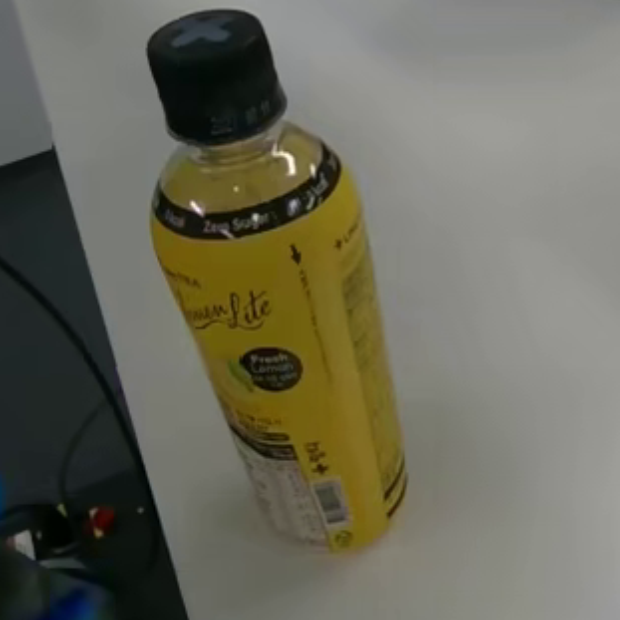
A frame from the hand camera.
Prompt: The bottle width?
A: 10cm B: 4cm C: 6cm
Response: C

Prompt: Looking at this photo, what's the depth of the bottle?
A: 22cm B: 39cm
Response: A

